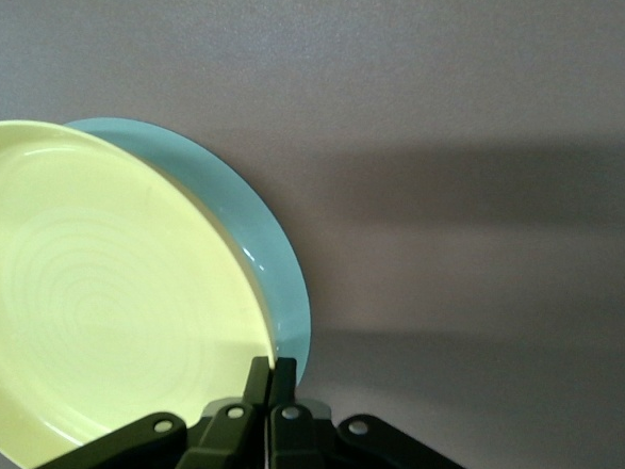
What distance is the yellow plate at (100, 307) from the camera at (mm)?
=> 187 millimeters
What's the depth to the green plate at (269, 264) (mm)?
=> 174 millimeters
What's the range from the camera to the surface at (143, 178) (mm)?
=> 154 millimeters
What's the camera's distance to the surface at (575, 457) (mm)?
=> 174 millimeters
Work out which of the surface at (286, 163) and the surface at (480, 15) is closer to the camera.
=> the surface at (480, 15)
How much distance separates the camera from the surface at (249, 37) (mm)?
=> 151 millimeters
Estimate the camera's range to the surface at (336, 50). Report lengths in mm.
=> 146 millimeters
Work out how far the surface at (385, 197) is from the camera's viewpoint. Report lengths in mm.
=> 158 millimeters
